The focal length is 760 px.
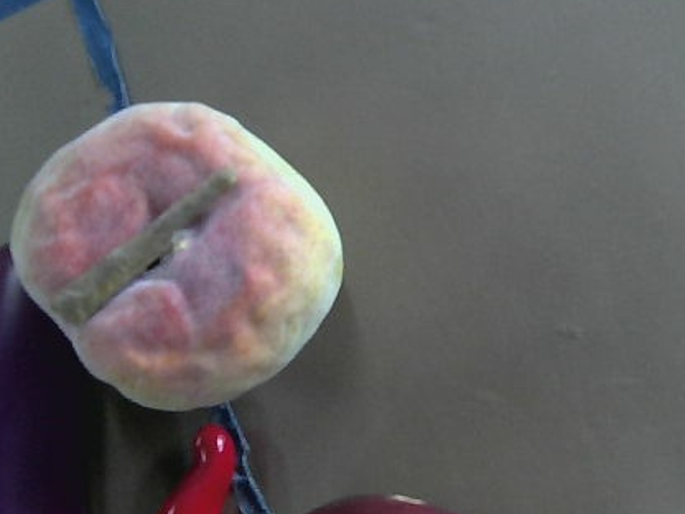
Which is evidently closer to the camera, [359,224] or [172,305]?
[172,305]

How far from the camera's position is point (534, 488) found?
0.713 feet

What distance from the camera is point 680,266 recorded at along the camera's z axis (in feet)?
0.692

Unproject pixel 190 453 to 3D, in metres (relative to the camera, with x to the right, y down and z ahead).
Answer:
(-0.048, 0.062, 0.243)

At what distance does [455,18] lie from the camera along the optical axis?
0.231m

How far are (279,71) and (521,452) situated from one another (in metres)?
0.138

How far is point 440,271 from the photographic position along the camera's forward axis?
8.96 inches

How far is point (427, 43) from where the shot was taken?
0.763 ft

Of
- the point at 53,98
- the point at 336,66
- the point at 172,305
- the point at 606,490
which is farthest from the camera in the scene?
the point at 53,98

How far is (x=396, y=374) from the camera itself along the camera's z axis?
229 millimetres

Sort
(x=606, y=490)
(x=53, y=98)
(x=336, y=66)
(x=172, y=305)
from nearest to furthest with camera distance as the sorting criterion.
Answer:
(x=172, y=305)
(x=606, y=490)
(x=336, y=66)
(x=53, y=98)

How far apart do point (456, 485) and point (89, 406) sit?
11.7cm

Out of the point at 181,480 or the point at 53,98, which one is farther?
the point at 53,98

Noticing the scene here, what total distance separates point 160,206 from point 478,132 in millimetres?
98

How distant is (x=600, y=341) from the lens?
8.46 inches

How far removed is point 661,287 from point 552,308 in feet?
0.103

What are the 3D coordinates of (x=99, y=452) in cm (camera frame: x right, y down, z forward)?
(-7.8, 6.3, 25.1)

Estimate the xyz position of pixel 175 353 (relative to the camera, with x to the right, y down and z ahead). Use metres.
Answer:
(-0.038, 0.022, 0.178)

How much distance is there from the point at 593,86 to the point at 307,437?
0.136m

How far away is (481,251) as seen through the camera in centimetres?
22.5

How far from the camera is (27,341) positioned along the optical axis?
8.78 inches

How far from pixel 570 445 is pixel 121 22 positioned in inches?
7.66

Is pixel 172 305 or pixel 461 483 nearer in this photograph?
pixel 172 305
